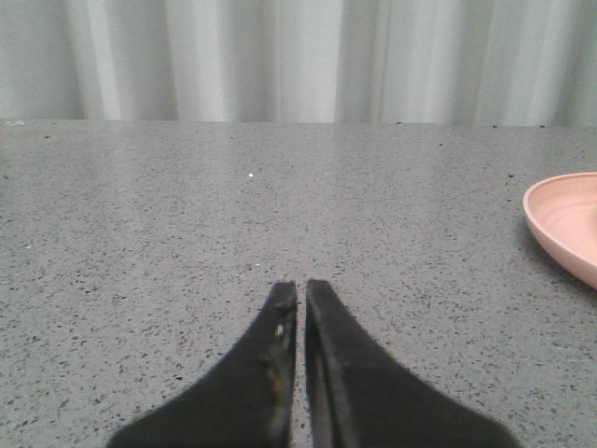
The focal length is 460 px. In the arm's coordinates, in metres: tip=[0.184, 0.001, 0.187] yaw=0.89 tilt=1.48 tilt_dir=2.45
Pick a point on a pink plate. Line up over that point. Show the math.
Pink plate: at (561, 204)
Going straight down, the gripper lands: below the image
Offset right in the image ≈ 0.211 m
Offset up in the image ≈ 0.231 m
Image right, in the arm's axes = (cos(yaw), sin(yaw)) = (cos(0.89), sin(0.89)) = (0.629, 0.777)
Image up, in the arm's axes = (-sin(yaw), cos(yaw)) = (-0.777, 0.629)
Move = offset right × image right + offset up × image up = 0.211 × (0.629, 0.777) + 0.231 × (-0.777, 0.629) = (-0.047, 0.309) m
Goal = tip + move = (0.184, 0.001) + (-0.047, 0.309) = (0.137, 0.310) m
Length of the move = √((-0.047)² + 0.309²) = 0.313 m
Lined up before moving (within 0.02 m)? 0.313 ≥ 0.02, so no
